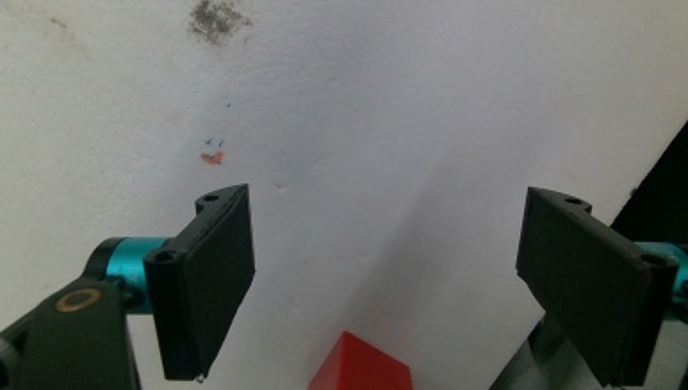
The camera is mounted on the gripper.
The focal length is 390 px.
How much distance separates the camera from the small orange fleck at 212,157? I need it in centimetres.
15.1 cm
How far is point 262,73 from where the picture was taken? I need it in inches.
5.7 in
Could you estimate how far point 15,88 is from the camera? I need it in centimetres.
15.1 cm
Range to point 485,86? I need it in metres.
0.140 m
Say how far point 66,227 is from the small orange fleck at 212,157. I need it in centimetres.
6.9 cm
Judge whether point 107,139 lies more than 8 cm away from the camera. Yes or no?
yes
